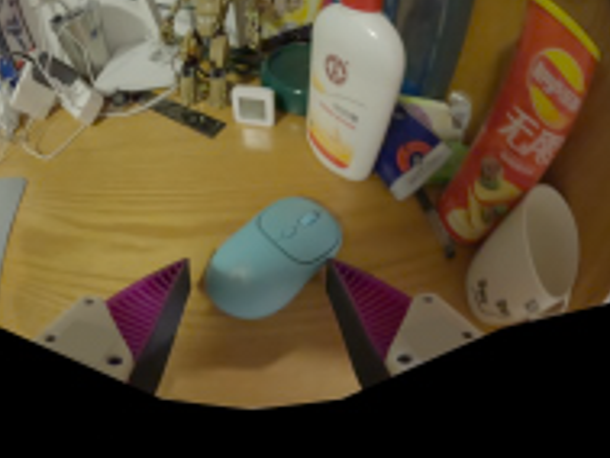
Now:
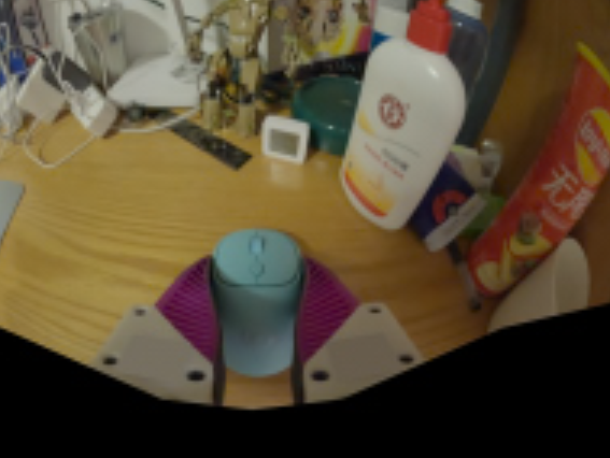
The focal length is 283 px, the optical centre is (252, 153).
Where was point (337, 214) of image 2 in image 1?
[305, 169]
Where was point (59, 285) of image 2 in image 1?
[64, 260]
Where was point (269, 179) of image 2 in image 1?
[242, 143]
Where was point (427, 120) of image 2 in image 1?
[367, 74]
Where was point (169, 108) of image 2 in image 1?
[149, 89]
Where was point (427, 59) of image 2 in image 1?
[362, 19]
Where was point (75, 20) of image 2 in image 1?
[57, 22]
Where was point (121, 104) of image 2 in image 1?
[105, 92]
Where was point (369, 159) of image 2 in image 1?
[325, 115]
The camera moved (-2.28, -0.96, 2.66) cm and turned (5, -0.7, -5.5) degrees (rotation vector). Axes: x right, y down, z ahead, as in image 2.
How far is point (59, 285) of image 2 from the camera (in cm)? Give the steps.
Same point in image 1: (64, 260)
Lens distortion: too large to triangulate
Depth by eye ≈ 17.7 cm
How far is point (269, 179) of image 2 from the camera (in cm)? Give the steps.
Same point in image 1: (242, 143)
Lens distortion: small
Without the rotation = (242, 143) rotated by (-5, 0.7, 5.5) degrees = (245, 167)
Disparity in x = 245 - 269 = -24 px
Pixels from centre = 245 - 252 = -7 px
Depth = (focal length × move right - pixels from centre × move ahead) / disparity = (283 × (-2.28) - (-7) × 2.66) / (-24) = (-645.24 - (-18.62)) / (-24) = -626.62 / (-24) = 26.1 cm
